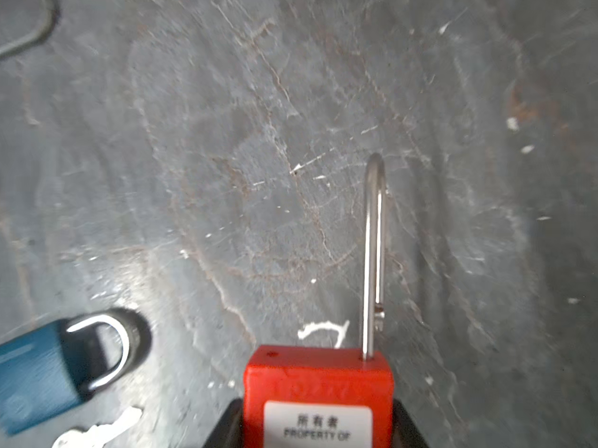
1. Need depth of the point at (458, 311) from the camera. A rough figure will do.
about 15 cm
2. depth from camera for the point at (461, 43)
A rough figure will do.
about 17 cm
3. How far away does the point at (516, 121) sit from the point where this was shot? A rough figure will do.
about 16 cm
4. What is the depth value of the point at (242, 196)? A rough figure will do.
about 16 cm
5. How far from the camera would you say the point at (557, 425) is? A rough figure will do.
about 14 cm
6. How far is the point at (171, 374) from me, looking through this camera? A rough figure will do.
about 16 cm
